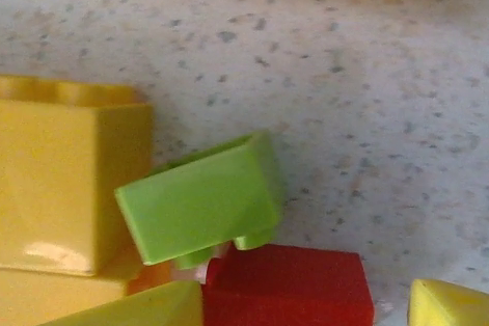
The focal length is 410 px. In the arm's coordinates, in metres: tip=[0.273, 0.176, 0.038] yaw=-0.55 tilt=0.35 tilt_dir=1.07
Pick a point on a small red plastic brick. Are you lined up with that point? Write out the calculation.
Small red plastic brick: pixel (286, 323)
Where the gripper would land: (305, 301)
Error right in the picture ≈ -0.004 m
Error up in the picture ≈ -0.005 m
Picture right, in the arm's axes = (cos(yaw), sin(yaw)) = (cos(-0.55), sin(-0.55)) = (0.853, -0.523)
Picture up, in the arm's axes = (-sin(yaw), cos(yaw)) = (0.523, 0.853)
Move = error right × picture right + error up × picture up = -0.004 × (0.853, -0.523) + (-0.005) × (0.523, 0.853) = (-0.006, -0.002) m
Goal = tip + move = (0.273, 0.176) + (-0.006, -0.002) = (0.267, 0.174) m
Length of the move = √((-0.006)² + (-0.002)²) = 0.006 m
Lined up (within 0.02 m)? 0.006 < 0.02, so yes
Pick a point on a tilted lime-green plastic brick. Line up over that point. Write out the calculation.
Tilted lime-green plastic brick: pixel (199, 202)
Where the gripper would land: (305, 301)
Error right in the picture ≈ -0.023 m
Error up in the picture ≈ 0.024 m
Picture right, in the arm's axes = (cos(yaw), sin(yaw)) = (cos(-0.55), sin(-0.55)) = (0.853, -0.523)
Picture up, in the arm's axes = (-sin(yaw), cos(yaw)) = (0.523, 0.853)
Move = error right × picture right + error up × picture up = -0.023 × (0.853, -0.523) + 0.024 × (0.523, 0.853) = (-0.007, 0.033) m
Goal = tip + move = (0.273, 0.176) + (-0.007, 0.033) = (0.266, 0.209) m
Length of the move = √((-0.007)² + 0.033²) = 0.034 m
Lined up already (within 0.02 m)? 0.034 ≥ 0.02, so no
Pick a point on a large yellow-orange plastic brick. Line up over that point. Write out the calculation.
Large yellow-orange plastic brick: pixel (54, 171)
Where the gripper would land: (305, 301)
Error right in the picture ≈ -0.054 m
Error up in the picture ≈ 0.031 m
Picture right, in the arm's axes = (cos(yaw), sin(yaw)) = (cos(-0.55), sin(-0.55)) = (0.853, -0.523)
Picture up, in the arm's axes = (-sin(yaw), cos(yaw)) = (0.523, 0.853)
Move = error right × picture right + error up × picture up = -0.054 × (0.853, -0.523) + 0.031 × (0.523, 0.853) = (-0.030, 0.055) m
Goal = tip + move = (0.273, 0.176) + (-0.030, 0.055) = (0.243, 0.231) m
Length of the move = √((-0.030)² + 0.055²) = 0.063 m
Lined up already (within 0.02 m)? 0.063 ≥ 0.02, so no
